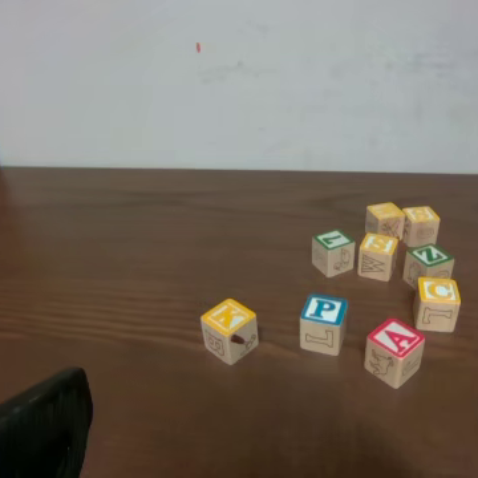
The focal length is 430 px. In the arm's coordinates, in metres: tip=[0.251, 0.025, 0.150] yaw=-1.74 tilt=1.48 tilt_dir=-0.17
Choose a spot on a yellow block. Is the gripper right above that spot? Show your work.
Yellow block: at (229, 316)
Spot straight below the gripper: below the picture
Offset right in the picture ≈ -0.041 m
Offset up in the picture ≈ 0.176 m
Picture right, in the arm's axes = (cos(yaw), sin(yaw)) = (cos(-1.74), sin(-1.74)) = (-0.168, -0.986)
Picture up, in the arm's axes = (-sin(yaw), cos(yaw)) = (0.986, -0.168)
Move = offset right * picture right + offset up * picture up = -0.041 * (-0.168, -0.986) + 0.176 * (0.986, -0.168) = (0.180, 0.011) m
Goal = tip + move = (0.251, 0.025) + (0.180, 0.011) = (0.431, 0.036) m
Distance to move = sqrt(0.180^2 + 0.011^2) = 0.180 m
Lined up (within 0.02 m)? 0.180 >= 0.02, so no
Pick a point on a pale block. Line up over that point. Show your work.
Pale block: at (335, 246)
Spot straight below the gripper: below the picture
Offset right in the picture ≈ 0.046 m
Offset up in the picture ≈ 0.267 m
Picture right, in the arm's axes = (cos(yaw), sin(yaw)) = (cos(-1.74), sin(-1.74)) = (-0.168, -0.986)
Picture up, in the arm's axes = (-sin(yaw), cos(yaw)) = (0.986, -0.168)
Move = offset right * picture right + offset up * picture up = 0.046 * (-0.168, -0.986) + 0.267 * (0.986, -0.168) = (0.256, -0.090) m
Goal = tip + move = (0.251, 0.025) + (0.256, -0.090) = (0.507, -0.065) m
Distance to move = sqrt(0.256^2 + (-0.090)^2) = 0.271 m
Lined up to begin with (within 0.02 m)? 0.271 >= 0.02, so no
